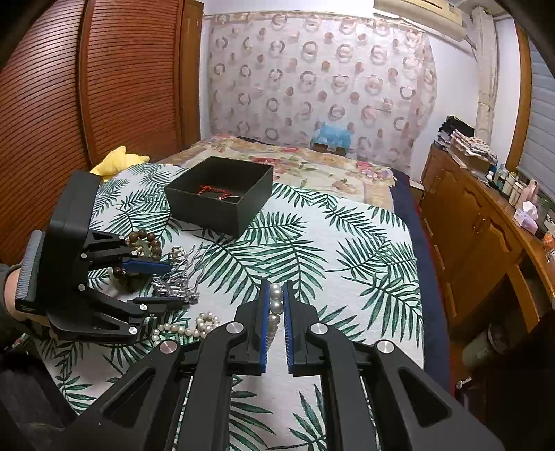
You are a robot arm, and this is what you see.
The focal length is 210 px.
For the point at (221, 118) and the point at (224, 376), how much farther from the camera is the first? roughly 202 centimeters
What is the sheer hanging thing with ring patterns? It is a curtain.
If I'm looking through this camera, how far away is the yellow plush toy at (118, 161)? roughly 63 centimeters
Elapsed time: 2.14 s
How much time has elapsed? 2.14 s
Work out how far the point at (340, 64) is from the camera's viewpoint. roughly 142 centimeters
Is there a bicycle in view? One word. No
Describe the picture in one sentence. A room with a leaf-patterned table holding an open box and beaded items, with black gripper parts in the foreground and wooden cabinets at the right.
ok so the open black box at (222, 193) and the cloth at (300, 257), which one is further away from the camera in this shot the open black box
